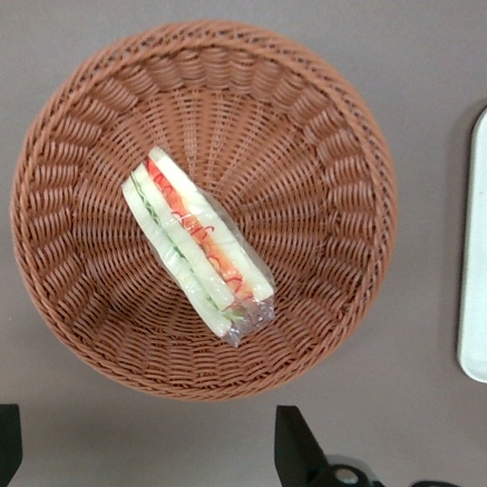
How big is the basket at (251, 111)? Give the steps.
Real span ≈ 28.5 cm
Opposite edges: (11, 210), (395, 210)
Apparent span = 395 − 11 = 384 px
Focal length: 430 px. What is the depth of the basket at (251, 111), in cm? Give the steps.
Distance = focal length × real span ÷ apparent span = 430 × 28.5 ÷ 384 = 31.9 cm
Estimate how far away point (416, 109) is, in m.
0.350
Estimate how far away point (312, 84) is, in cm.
29.3
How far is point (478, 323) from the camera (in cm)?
40.7
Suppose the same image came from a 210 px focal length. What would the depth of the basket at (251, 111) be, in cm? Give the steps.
Distance = focal length × real span ÷ apparent span = 210 × 28.5 ÷ 384 = 15.6 cm
